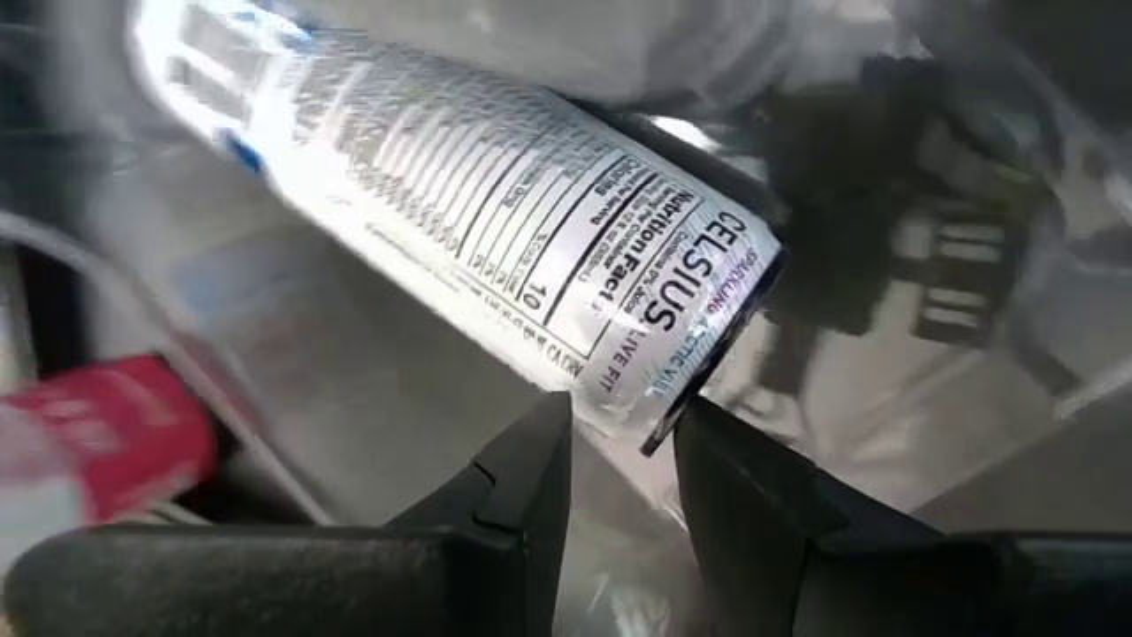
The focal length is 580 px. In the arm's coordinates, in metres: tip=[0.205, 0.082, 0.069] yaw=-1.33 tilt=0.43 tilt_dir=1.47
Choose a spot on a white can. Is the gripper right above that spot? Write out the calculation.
White can: at (513, 230)
Spot straight below the gripper: (624, 424)
Gap right in the picture ≈ -0.020 m
Gap up in the picture ≈ 0.037 m
Picture right, in the arm's axes = (cos(yaw), sin(yaw)) = (cos(-1.33), sin(-1.33)) = (0.238, -0.971)
Picture up, in the arm's axes = (-sin(yaw), cos(yaw)) = (0.971, 0.238)
Move = gap right × picture right + gap up × picture up = -0.020 × (0.238, -0.971) + 0.037 × (0.971, 0.238) = (0.031, 0.028) m
Goal = tip + move = (0.205, 0.082) + (0.031, 0.028) = (0.236, 0.110) m
Length of the move = √(0.031² + 0.028²) = 0.042 m
Lined up (within 0.02 m)? 0.042 ≥ 0.02, so no
